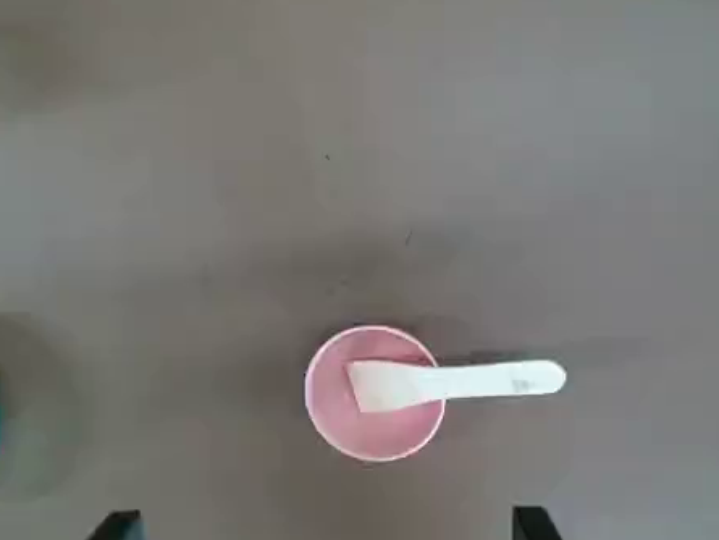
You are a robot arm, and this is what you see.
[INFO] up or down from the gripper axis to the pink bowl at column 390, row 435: down
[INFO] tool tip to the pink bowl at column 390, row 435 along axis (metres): 0.388
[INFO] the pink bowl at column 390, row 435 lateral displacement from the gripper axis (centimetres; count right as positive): 2.6
